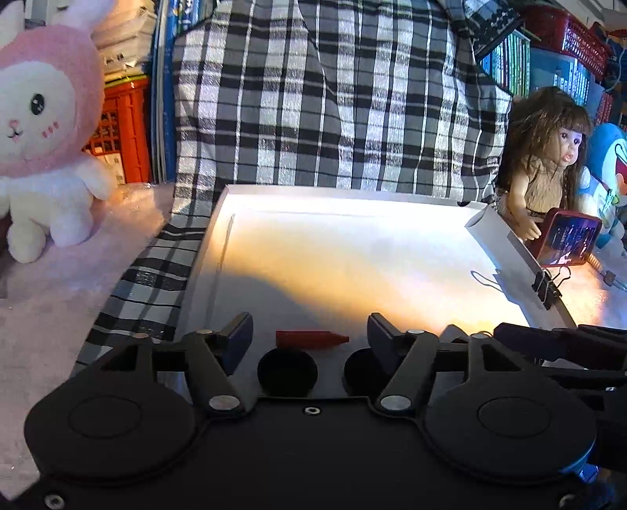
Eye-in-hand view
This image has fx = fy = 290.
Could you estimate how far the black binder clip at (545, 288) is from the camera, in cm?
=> Depth: 21.1 centimetres.
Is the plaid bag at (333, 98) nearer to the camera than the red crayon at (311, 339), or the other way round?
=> Should be the red crayon.
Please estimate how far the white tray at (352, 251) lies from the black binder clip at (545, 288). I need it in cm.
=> ~19.6 centimetres
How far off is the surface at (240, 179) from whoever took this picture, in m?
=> I'd say 0.293 metres.
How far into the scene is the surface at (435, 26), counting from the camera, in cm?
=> Looks like 25.1 centimetres.
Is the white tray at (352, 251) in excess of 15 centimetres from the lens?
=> yes
